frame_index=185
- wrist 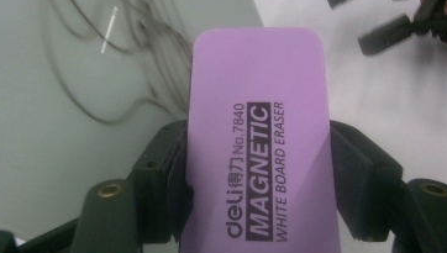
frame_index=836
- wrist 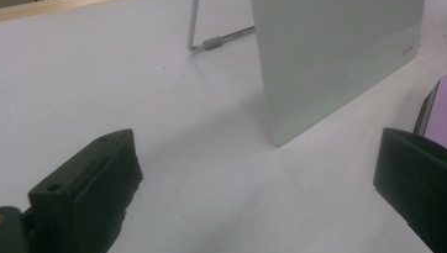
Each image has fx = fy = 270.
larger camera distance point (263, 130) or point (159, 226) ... point (263, 130)
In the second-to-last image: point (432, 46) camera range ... 0.30 m
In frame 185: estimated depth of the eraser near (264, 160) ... 0.08 m
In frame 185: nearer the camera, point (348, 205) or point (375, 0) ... point (348, 205)
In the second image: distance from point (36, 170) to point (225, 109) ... 0.14 m
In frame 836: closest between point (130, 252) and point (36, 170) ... point (130, 252)
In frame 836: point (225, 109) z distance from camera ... 0.23 m
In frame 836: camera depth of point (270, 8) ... 0.15 m
